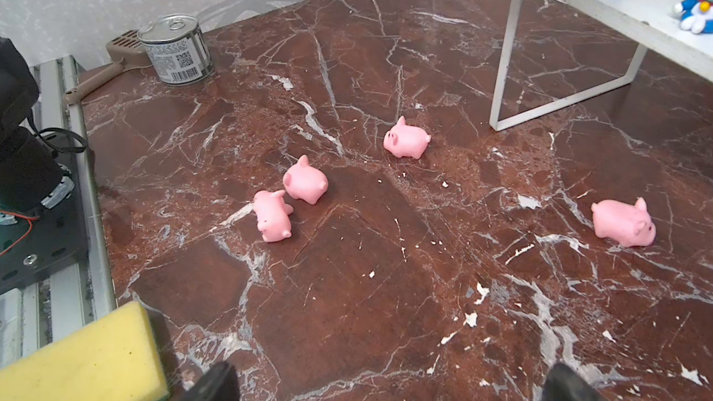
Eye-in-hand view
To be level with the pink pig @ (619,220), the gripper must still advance 19.1 cm.
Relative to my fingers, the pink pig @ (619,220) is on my right.
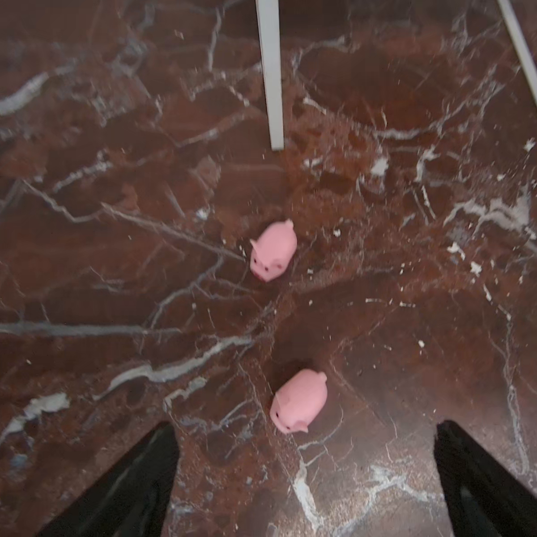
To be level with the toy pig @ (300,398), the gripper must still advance 9.2 cm.
